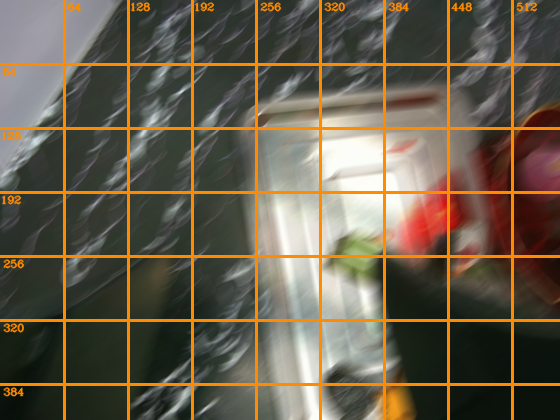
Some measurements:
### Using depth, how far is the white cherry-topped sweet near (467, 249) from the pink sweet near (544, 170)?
136 millimetres

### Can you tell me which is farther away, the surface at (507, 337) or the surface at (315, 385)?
the surface at (315, 385)

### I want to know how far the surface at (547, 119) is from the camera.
367 millimetres

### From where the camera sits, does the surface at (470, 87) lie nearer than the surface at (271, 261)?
no

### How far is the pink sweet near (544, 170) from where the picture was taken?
359 millimetres

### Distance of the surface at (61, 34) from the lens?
351 millimetres

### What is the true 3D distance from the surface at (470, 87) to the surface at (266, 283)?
327 millimetres

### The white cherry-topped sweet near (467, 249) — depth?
323 millimetres

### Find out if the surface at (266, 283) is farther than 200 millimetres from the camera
yes

